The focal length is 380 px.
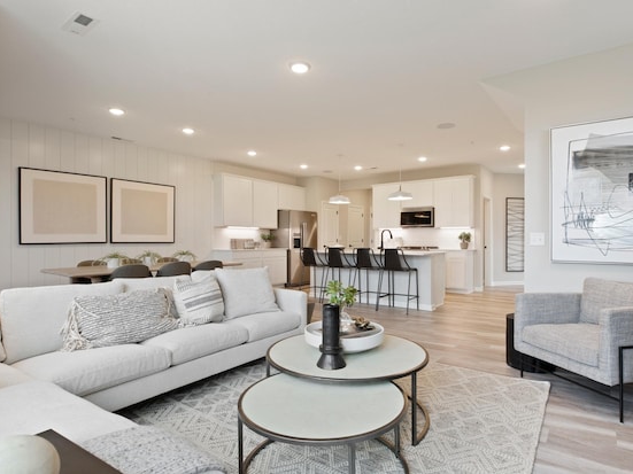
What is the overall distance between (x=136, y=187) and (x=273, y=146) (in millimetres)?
2392

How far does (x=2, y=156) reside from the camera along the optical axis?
5.03 metres

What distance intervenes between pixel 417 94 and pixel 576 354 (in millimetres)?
2877

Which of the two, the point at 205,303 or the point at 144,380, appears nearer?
the point at 144,380

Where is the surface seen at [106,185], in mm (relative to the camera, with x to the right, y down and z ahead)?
(-3283, -810, 6006)

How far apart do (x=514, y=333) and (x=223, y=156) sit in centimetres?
584

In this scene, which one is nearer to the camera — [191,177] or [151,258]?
[151,258]

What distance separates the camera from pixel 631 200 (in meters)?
2.88

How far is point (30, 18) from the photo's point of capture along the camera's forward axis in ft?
9.15

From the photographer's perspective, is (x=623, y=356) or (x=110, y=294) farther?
(x=110, y=294)

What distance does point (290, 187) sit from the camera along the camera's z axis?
29.5 feet

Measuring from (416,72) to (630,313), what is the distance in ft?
8.46

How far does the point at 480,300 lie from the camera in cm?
676

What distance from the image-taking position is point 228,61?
334 centimetres

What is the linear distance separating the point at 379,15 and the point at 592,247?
2521 mm

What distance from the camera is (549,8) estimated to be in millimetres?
2504

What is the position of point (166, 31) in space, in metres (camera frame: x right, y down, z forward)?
(-1.14, -1.57, 2.90)

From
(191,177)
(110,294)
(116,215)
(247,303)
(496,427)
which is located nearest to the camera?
(496,427)

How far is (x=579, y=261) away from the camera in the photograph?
3128mm

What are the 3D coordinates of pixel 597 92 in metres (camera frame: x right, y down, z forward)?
(2.38, -1.22, 3.09)

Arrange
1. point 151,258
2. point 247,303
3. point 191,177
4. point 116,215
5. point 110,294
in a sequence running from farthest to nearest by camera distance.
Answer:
point 191,177 → point 116,215 → point 151,258 → point 247,303 → point 110,294

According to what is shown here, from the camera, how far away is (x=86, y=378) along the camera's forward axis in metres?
2.05

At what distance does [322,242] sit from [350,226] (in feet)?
3.77
